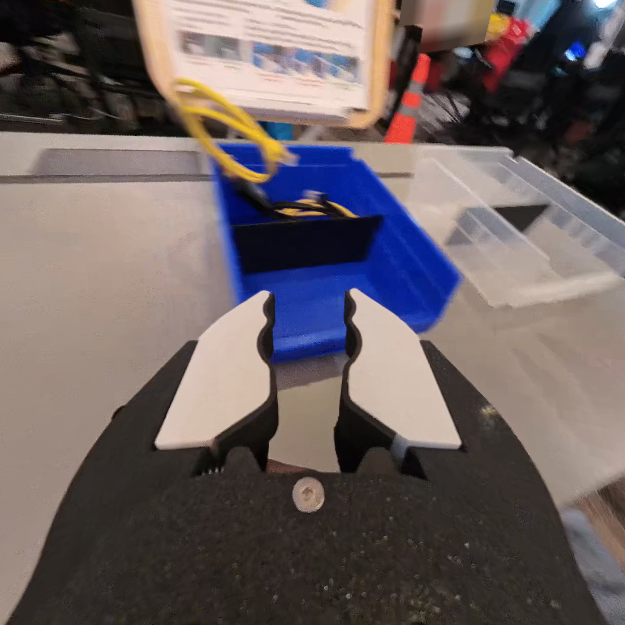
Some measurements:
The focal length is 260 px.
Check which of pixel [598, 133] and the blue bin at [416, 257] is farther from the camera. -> pixel [598, 133]
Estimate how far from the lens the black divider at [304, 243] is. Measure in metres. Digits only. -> 0.336
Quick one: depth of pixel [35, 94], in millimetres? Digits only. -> 1960
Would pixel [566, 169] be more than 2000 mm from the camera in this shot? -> Yes.
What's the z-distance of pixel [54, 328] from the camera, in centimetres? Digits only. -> 27.0
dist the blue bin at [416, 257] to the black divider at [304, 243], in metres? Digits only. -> 0.136
